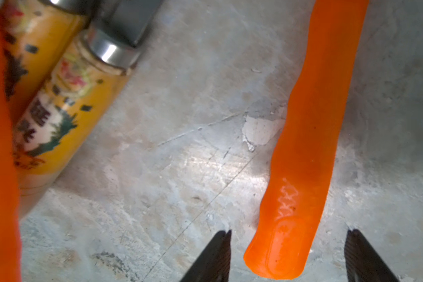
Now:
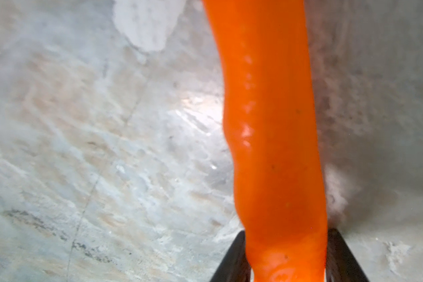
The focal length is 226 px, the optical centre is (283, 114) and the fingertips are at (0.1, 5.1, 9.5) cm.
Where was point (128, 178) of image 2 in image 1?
[213, 224]
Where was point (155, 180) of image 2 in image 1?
[232, 226]
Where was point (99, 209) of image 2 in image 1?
[178, 250]
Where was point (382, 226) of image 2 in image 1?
[392, 260]
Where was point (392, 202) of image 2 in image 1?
[397, 241]
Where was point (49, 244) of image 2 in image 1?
out of view
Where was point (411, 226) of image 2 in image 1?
[412, 261]
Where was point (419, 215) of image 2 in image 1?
[416, 251]
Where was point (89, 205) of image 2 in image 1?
[171, 247]
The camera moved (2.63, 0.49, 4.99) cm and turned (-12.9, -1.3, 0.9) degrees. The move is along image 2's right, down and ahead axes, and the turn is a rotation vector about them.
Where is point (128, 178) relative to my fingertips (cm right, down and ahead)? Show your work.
Same point in image 1: (213, 224)
Lens distortion: small
With the camera's turn undone = (213, 224) rotated by (12.9, 1.3, -0.9) degrees = (225, 167)
Parallax in x = 225 - 128 = 97 px
Pixels from centre = 225 - 283 = -58 px
Depth = (focal length · move right - pixels from centre · move ahead) / parallax = (226 · 2.63 - (-58) · 4.99) / 97 = (594.38 - (-289.42)) / 97 = 883.8 / 97 = 9.1 cm
Right of the camera ≈ -6.3 cm
Down from the camera ≈ 2.4 cm
From the fingertips = (right, down, depth) - fingertips = (-6.3, 2.4, 9.1) - (0.1, 5.1, 9.5) = (-6.4, -2.7, -0.4) cm
Between the fingers? no
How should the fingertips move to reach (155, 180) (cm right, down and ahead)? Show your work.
Same point in image 1: (232, 226)
Lens distortion: small
With the camera's turn undone = (232, 226) rotated by (12.9, 1.3, -0.9) degrees = (242, 168)
Parallax in x = 242 - 155 = 87 px
Pixels from centre = 242 - 283 = -41 px
Depth = (focal length · move right - pixels from centre · move ahead) / parallax = (226 · 2.63 - (-41) · 4.99) / 87 = (594.38 - (-204.59)) / 87 = 798.97 / 87 = 9.2 cm
Right of the camera ≈ -5.3 cm
Down from the camera ≈ 2.5 cm
From the fingertips = (right, down, depth) - fingertips = (-5.3, 2.5, 9.2) - (0.1, 5.1, 9.5) = (-5.4, -2.6, -0.3) cm
Between the fingers? no
